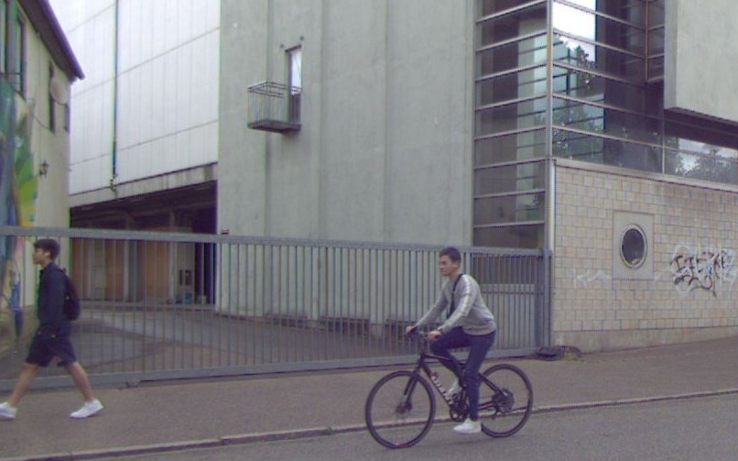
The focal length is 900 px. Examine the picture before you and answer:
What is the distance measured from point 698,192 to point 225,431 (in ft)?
46.6

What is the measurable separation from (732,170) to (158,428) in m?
16.0

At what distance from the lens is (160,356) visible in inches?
616

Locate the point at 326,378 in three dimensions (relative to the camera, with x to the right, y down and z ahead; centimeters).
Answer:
(-54, 195, 1258)

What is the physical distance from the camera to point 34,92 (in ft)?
70.7

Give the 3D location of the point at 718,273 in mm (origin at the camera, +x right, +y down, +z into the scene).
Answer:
(8267, 960, 20336)

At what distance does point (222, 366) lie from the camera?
13430mm

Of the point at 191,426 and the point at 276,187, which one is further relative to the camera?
the point at 276,187

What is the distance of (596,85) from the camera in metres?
19.6

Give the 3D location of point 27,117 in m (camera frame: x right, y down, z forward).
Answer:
(-6.82, -2.19, 20.47)

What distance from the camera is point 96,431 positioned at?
30.9ft

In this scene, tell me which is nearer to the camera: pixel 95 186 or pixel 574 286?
pixel 574 286

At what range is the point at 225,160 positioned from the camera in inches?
1125

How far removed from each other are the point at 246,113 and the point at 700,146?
13.4 metres

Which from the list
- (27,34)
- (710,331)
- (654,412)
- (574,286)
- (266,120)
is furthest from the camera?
(266,120)

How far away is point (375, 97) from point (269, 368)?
31.2ft

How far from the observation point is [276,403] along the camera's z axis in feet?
35.4

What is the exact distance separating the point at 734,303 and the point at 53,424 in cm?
1620

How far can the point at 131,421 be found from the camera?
979 centimetres

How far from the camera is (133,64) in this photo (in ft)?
130

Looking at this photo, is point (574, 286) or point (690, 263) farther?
point (690, 263)

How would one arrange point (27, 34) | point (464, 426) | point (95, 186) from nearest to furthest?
point (464, 426)
point (27, 34)
point (95, 186)

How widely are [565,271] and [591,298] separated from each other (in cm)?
91
